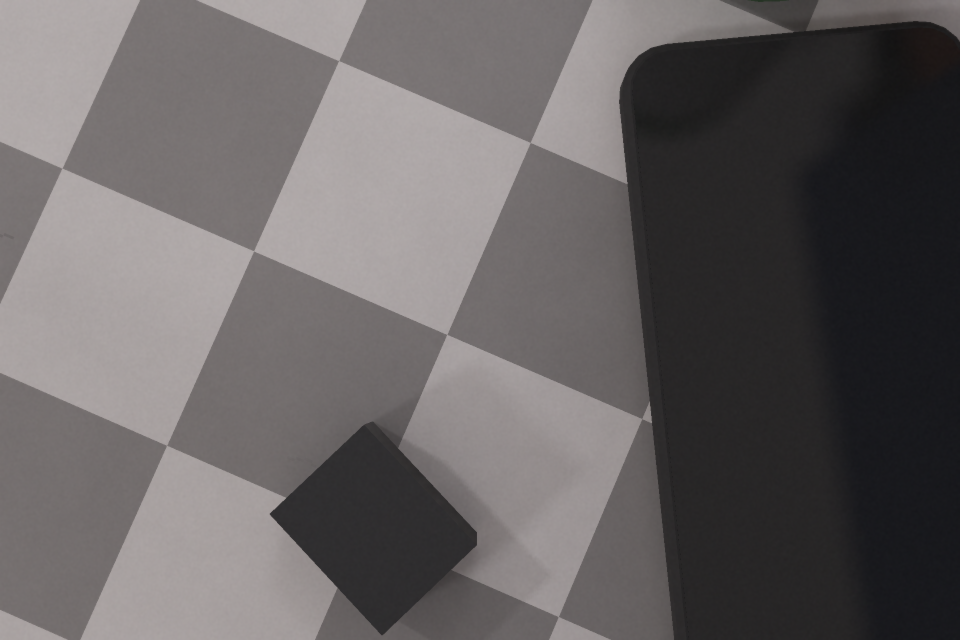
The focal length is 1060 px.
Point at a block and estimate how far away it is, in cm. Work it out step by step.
Pixel: (376, 527)
Edges: (320, 467), (432, 587)
Size in pixels = sqrt((432 - 320)**2 + (587 - 467)**2) = 164 px
Physical size ~ 3.3 cm
Distance = focal length * physical size / size in pixels = 1060 * 3.3 / 164 = 21.3 cm
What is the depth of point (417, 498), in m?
0.210
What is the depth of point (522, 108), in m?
0.233
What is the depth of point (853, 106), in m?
0.224
